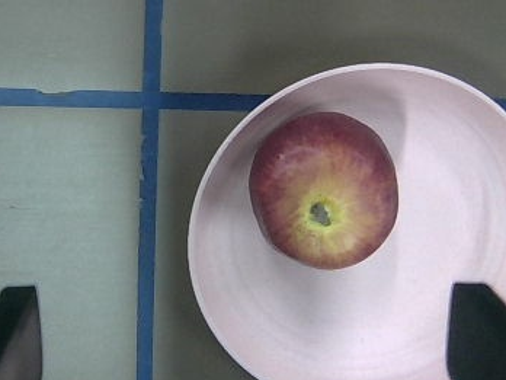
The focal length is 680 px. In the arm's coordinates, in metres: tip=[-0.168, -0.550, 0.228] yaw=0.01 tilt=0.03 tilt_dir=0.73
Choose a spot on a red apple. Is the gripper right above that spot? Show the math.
Red apple: at (324, 192)
Spot straight below the gripper: (214, 130)
Error right in the picture ≈ 0.049 m
Error up in the picture ≈ -0.017 m
Picture right, in the arm's axes = (cos(yaw), sin(yaw)) = (cos(0.01), sin(0.01)) = (1.000, 0.010)
Picture up, in the arm's axes = (-sin(yaw), cos(yaw)) = (-0.010, 1.000)
Move = error right × picture right + error up × picture up = 0.049 × (1.000, 0.010) + (-0.017) × (-0.010, 1.000) = (0.049, -0.017) m
Goal = tip + move = (-0.168, -0.550) + (0.049, -0.017) = (-0.119, -0.567) m
Distance to move = √(0.049² + (-0.017)²) = 0.052 m
Lined up (within 0.02 m)? 0.052 ≥ 0.02, so no
